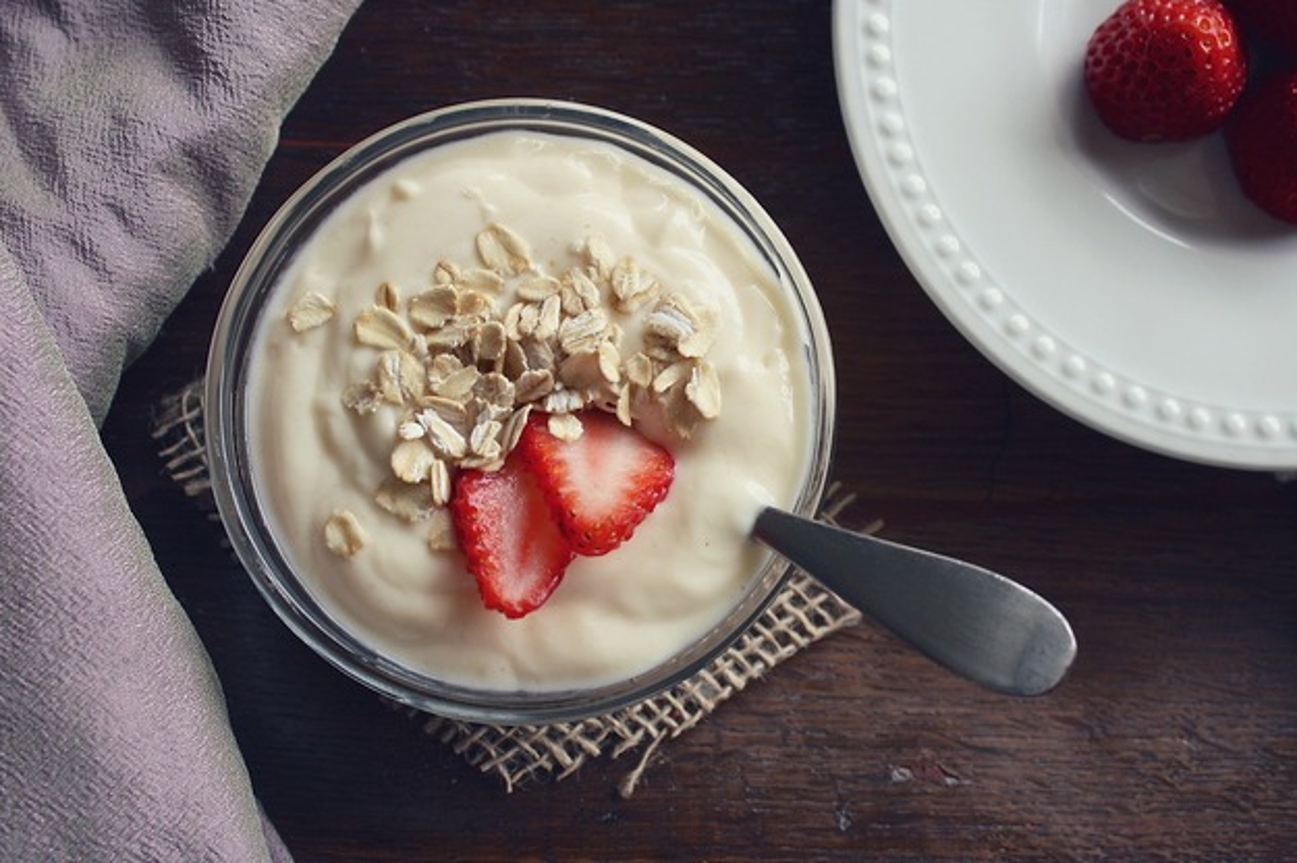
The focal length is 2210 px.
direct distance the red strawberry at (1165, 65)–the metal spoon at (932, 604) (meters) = 0.123
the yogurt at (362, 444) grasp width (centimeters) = 10.3
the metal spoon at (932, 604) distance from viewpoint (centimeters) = 38.0
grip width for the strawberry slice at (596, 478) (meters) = 0.026
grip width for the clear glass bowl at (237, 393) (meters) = 0.117
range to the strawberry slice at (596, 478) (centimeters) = 39.1
